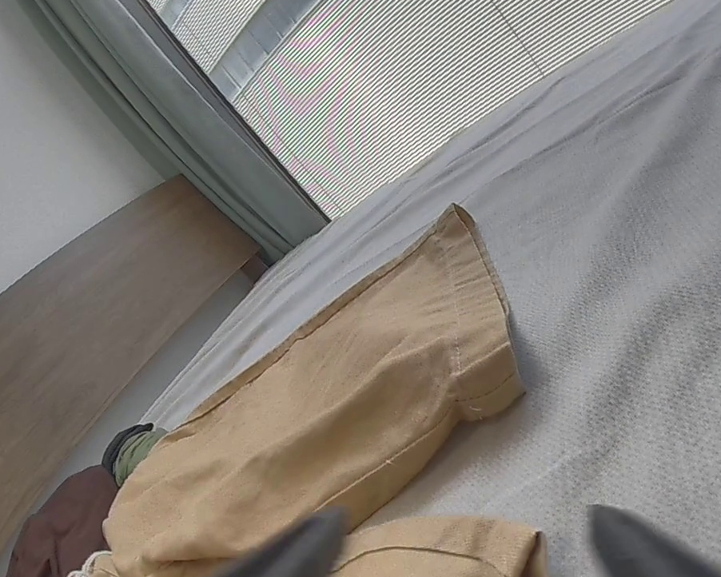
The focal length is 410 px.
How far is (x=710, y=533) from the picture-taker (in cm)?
5.6

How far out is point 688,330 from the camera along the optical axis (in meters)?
0.096

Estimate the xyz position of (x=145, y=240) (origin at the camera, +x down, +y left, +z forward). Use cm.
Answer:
(-14.2, 65.9, 124.1)

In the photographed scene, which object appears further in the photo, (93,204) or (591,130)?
(93,204)

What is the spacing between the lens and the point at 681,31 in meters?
0.352

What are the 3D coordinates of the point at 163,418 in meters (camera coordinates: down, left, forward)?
(0.227, 0.362, 0.722)

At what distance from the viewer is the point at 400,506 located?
137mm

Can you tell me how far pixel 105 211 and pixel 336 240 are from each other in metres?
0.878

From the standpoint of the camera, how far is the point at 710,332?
3.53 inches

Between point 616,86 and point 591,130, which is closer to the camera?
point 591,130

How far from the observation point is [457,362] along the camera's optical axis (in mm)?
137

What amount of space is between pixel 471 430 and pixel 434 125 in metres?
1.140

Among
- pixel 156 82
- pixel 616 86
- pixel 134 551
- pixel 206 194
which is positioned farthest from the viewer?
pixel 206 194

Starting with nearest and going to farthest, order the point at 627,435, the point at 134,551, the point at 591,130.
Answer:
the point at 627,435, the point at 134,551, the point at 591,130

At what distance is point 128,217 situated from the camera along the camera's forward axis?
1.233 metres

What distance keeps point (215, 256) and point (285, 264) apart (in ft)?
0.888

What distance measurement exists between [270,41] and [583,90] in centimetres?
111.4

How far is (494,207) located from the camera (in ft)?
1.036

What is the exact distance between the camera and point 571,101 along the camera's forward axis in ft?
1.404

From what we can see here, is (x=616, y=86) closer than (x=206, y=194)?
Yes

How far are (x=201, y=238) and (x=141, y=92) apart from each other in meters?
0.521

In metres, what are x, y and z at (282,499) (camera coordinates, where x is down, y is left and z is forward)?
(0.087, 0.036, 0.166)
